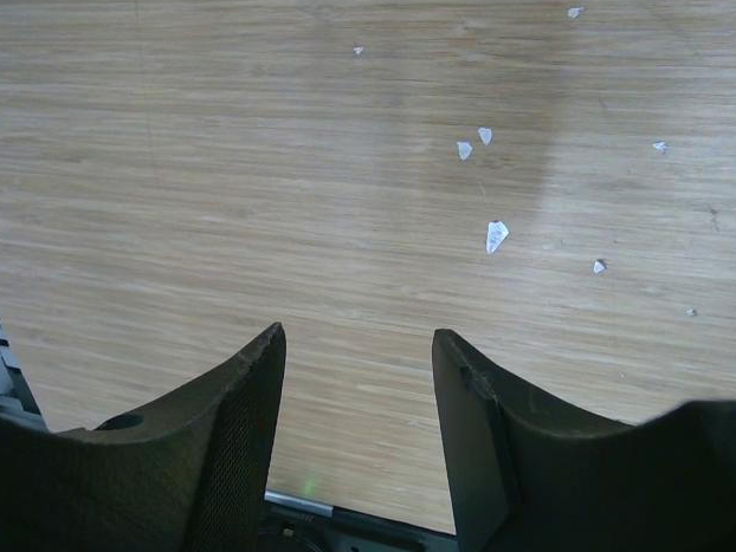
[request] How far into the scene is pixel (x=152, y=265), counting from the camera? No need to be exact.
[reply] 276 millimeters
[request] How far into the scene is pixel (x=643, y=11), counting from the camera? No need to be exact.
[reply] 159 millimeters
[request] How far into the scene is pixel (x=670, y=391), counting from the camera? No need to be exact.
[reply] 221 millimeters
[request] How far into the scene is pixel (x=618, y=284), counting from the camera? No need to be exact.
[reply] 204 millimeters
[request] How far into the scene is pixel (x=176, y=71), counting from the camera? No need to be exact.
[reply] 216 millimeters
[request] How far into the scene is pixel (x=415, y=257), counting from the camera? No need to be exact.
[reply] 226 millimeters
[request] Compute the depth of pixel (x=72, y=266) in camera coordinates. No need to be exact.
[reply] 294 millimeters
